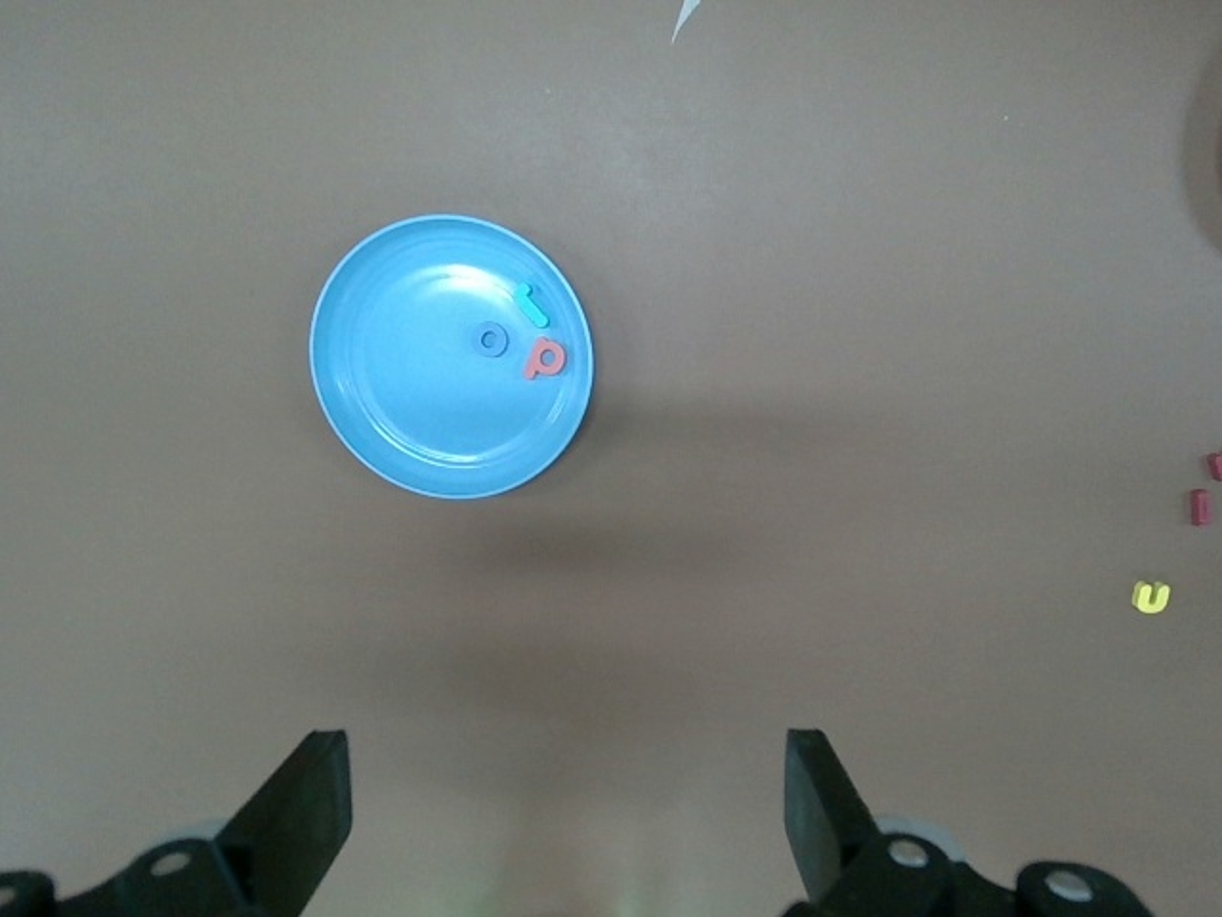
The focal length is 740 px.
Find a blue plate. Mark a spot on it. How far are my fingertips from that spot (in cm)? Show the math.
Where the fingertips would meet: pixel (570, 746), depth ≈ 16.4 cm
Blue plate: pixel (411, 390), depth ≈ 53.8 cm
Forward = object depth − fingertip depth = 53.8 − 16.4 = 37.4 cm
Right of the fingertips ≈ -13.9 cm
Down from the fingertips ≈ -11.8 cm
Distance = √(forward² + right² + down²) = √(37.4² + (-13.9)² + (-11.8)²) = 41.6 cm
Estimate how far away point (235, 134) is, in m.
0.499
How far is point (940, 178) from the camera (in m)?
0.506
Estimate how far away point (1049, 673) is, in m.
0.605
